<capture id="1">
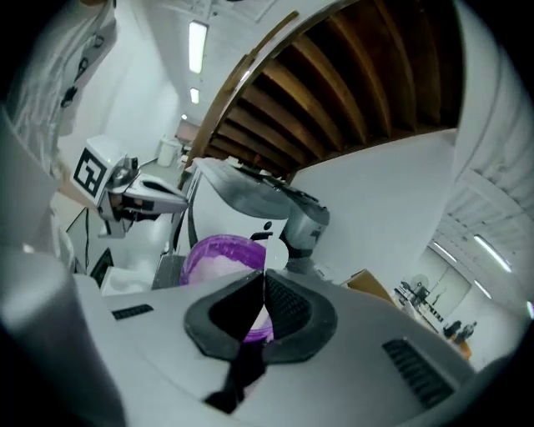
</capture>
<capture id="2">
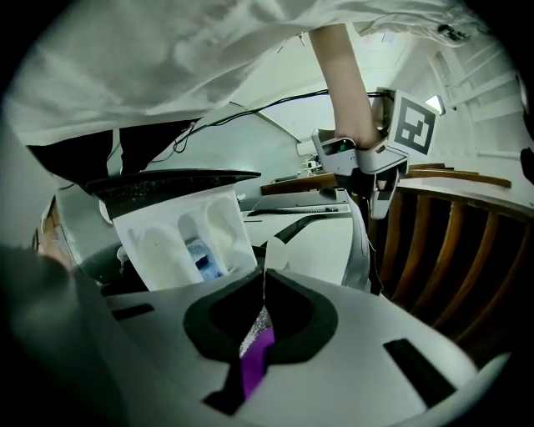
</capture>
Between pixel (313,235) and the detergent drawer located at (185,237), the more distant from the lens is pixel (313,235).
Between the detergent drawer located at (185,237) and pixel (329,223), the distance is 50.8 cm.
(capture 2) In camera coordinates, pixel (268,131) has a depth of 208.9 cm.
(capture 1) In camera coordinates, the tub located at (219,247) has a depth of 22.1 cm.
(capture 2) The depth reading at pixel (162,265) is 12.4 cm.
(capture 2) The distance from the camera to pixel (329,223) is 49.7 cm.
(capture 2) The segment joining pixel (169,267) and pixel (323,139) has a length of 26.4 cm.
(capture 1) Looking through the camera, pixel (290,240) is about 103.2 cm away.
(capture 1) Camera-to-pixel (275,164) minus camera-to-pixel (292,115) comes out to 81.8 cm.
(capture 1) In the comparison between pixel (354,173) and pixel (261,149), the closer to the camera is pixel (354,173).
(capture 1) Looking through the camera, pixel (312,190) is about 159.4 cm away.
